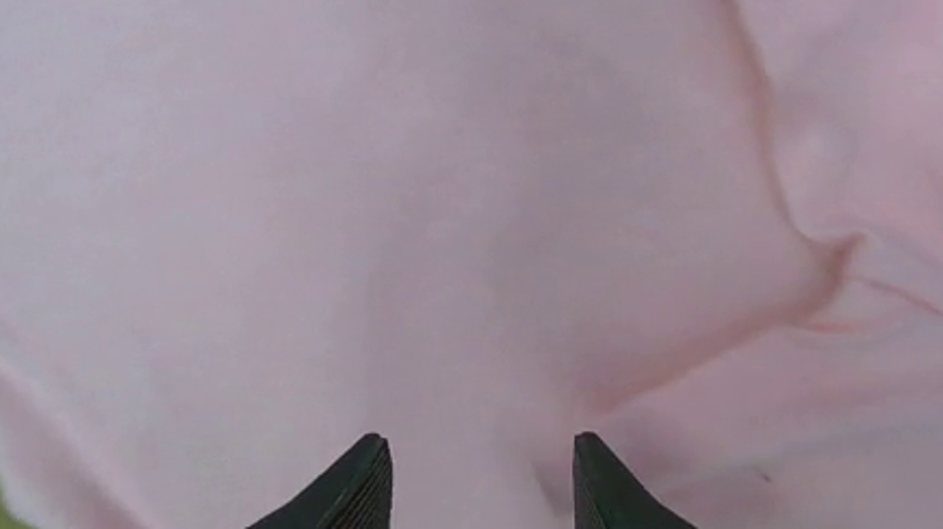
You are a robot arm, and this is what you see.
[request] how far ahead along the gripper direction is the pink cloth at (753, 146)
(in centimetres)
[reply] 6.4
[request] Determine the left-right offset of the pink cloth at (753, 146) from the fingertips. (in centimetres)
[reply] 5.6 to the right
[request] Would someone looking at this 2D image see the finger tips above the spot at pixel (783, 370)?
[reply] no
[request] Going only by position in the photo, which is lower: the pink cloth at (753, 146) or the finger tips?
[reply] the finger tips
